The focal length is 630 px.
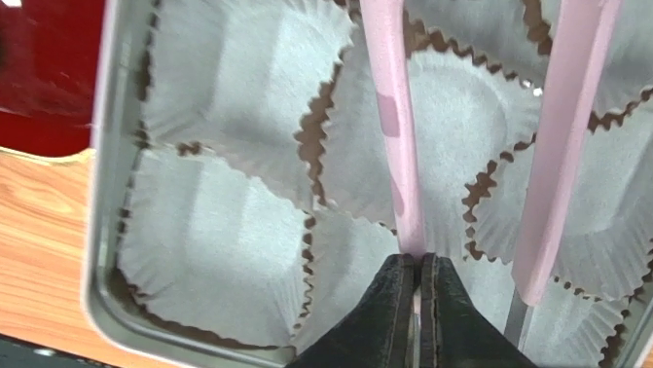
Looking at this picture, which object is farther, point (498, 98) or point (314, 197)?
point (314, 197)

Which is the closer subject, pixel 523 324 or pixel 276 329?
pixel 523 324

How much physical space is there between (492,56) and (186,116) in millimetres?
107

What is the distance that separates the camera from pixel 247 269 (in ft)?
0.832

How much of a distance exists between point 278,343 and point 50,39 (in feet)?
0.454

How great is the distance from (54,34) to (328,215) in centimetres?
12.0

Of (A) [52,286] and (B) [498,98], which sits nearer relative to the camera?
(B) [498,98]

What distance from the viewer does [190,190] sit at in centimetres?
24.9

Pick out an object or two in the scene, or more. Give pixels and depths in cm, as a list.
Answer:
- silver tin (115,140): 20.3 cm

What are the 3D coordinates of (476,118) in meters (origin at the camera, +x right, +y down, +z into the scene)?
(0.049, -0.021, 0.198)

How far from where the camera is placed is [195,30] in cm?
21.5

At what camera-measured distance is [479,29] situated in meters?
0.197

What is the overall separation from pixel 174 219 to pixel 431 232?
0.101 m

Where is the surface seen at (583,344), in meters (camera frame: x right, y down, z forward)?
(0.093, 0.058, 0.215)

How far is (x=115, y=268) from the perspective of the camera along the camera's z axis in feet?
0.737

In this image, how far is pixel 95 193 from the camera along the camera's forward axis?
0.203 m

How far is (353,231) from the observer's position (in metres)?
0.224

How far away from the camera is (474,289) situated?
21.9 centimetres
